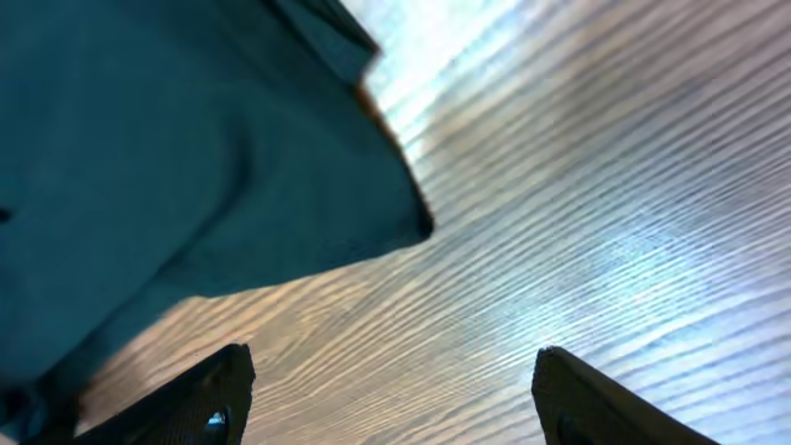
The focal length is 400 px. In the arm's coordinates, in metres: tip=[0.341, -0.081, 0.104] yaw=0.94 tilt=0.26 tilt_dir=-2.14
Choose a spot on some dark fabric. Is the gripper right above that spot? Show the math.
Dark fabric: pixel (204, 174)
Spot straight below the gripper: (452, 198)
Offset right in the picture ~ -0.133 m
Offset up in the picture ~ 0.001 m
Picture right, in the arm's axes = (cos(yaw), sin(yaw)) = (cos(0.94), sin(0.94)) = (0.590, 0.808)
Picture up, in the arm's axes = (-sin(yaw), cos(yaw)) = (-0.808, 0.590)
Move = offset right * picture right + offset up * picture up = -0.133 * (0.590, 0.808) + 0.001 * (-0.808, 0.590) = (-0.079, -0.107) m
Goal = tip + move = (0.341, -0.081) + (-0.079, -0.107) = (0.262, -0.188) m
Distance to move = sqrt((-0.079)**2 + (-0.107)**2) = 0.133 m
Lined up (within 0.02 m)? 0.133 >= 0.02, so no
